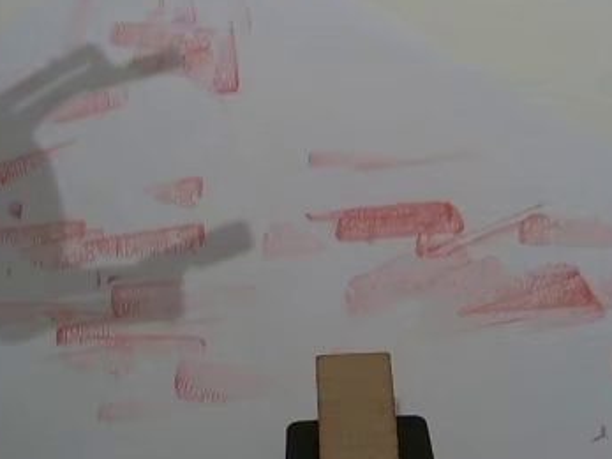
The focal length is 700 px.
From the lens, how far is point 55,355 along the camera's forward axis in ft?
0.735

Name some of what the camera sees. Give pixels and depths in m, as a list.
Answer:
- paper (394, 244): 0.222 m
- stamp (358, 447): 0.153 m

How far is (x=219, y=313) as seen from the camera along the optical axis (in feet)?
0.724

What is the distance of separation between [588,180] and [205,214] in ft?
0.419

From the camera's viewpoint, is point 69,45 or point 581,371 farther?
point 69,45

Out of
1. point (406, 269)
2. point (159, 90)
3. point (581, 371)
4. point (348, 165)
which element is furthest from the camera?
point (159, 90)

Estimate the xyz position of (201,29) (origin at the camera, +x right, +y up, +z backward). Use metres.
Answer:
(-0.040, 0.078, -0.276)

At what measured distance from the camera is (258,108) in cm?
25.5

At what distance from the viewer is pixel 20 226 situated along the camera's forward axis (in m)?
0.248

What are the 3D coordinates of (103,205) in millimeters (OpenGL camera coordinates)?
(-71, 8, -247)

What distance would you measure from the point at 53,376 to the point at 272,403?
72 mm

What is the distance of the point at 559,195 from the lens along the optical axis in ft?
0.730

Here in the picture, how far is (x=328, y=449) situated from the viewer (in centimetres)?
15.4

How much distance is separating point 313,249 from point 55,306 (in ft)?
0.286

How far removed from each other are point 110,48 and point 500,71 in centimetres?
15.0

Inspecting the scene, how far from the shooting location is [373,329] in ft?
0.689

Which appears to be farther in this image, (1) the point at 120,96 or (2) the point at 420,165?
(1) the point at 120,96

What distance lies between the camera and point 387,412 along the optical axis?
15.7 cm
